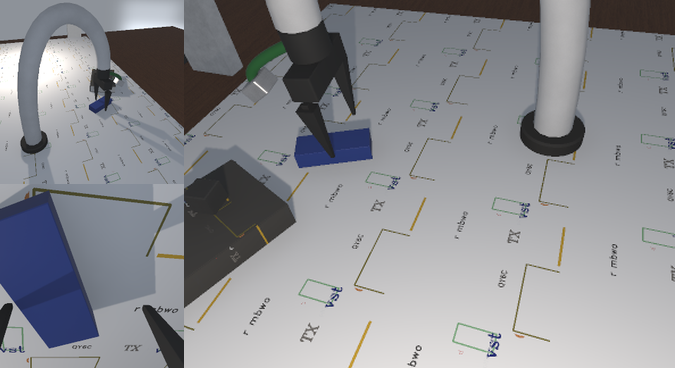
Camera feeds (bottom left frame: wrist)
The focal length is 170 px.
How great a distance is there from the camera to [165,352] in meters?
0.10

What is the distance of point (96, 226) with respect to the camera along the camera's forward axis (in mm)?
104

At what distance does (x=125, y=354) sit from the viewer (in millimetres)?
215

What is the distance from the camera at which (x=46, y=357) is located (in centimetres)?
19.1

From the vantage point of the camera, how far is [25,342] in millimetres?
167

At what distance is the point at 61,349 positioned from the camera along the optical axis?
186 millimetres

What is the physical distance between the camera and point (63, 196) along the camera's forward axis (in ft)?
0.29

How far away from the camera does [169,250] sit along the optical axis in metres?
0.13
